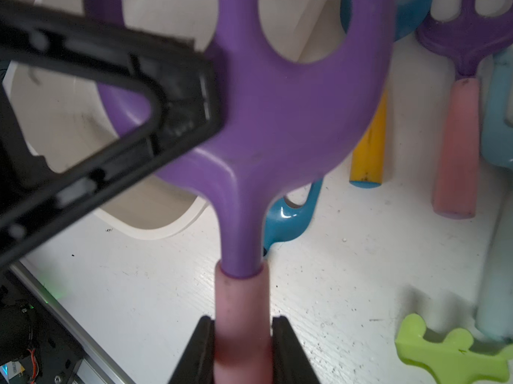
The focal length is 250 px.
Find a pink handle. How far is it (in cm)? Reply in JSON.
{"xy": [458, 164], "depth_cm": 19.0}
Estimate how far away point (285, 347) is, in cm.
7.6
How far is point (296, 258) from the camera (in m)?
0.24
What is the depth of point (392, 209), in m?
0.22
